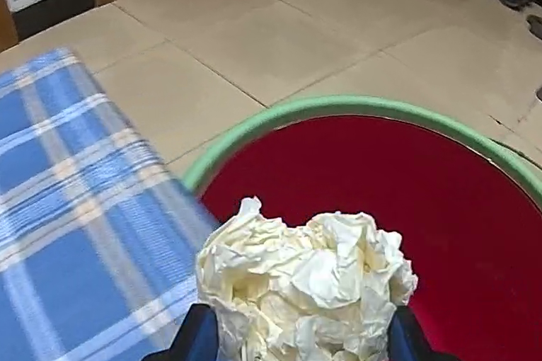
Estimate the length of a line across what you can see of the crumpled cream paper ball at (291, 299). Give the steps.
True span ≈ 5.3 cm
Edge pixels: (196, 262), (386, 336)
Apparent span = sqrt((386 - 196)^2 + (336 - 262)^2) = 204 px
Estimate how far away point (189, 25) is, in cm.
139.8
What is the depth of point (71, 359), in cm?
14.8
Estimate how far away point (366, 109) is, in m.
0.289
